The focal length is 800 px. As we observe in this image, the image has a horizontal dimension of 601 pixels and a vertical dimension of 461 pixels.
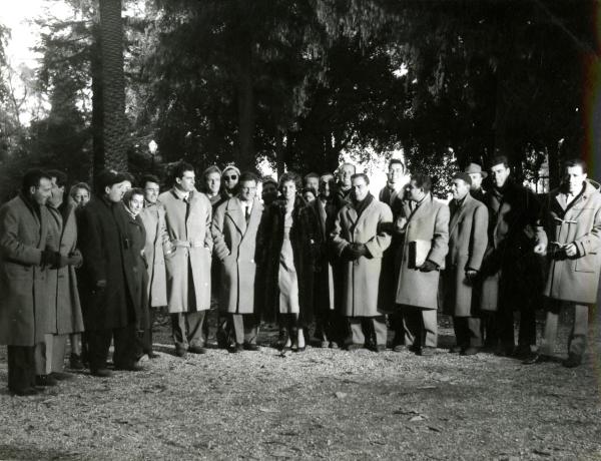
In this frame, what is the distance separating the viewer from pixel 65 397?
716 centimetres

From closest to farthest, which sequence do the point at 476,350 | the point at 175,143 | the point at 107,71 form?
the point at 476,350 < the point at 107,71 < the point at 175,143

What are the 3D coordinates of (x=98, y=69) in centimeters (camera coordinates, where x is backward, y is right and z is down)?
(-2795, -703, -560)

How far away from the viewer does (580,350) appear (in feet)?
27.5

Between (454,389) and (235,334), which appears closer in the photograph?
(454,389)

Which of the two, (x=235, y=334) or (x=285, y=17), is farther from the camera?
(x=285, y=17)

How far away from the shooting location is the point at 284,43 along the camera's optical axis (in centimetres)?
2448

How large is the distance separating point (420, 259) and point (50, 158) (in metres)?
24.3

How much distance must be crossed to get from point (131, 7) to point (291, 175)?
81.2 ft

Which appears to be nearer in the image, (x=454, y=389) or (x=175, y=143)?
(x=454, y=389)

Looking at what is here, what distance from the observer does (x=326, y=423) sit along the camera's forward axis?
6059 millimetres

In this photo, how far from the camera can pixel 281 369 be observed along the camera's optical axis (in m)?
8.53

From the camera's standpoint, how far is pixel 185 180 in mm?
9742

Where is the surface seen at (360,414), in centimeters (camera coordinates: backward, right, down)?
(-635, 47, 145)

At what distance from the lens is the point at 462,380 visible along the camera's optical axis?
780cm

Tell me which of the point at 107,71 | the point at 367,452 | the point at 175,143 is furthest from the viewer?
the point at 175,143

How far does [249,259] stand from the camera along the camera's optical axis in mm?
10000

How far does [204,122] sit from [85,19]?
7646 millimetres

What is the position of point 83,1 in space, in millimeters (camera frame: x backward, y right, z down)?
(-28547, -7715, -8142)

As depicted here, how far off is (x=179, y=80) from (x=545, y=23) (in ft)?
40.7

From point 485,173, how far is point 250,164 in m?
13.3

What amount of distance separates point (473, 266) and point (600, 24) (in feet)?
23.2

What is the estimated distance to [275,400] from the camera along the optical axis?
6.93 metres
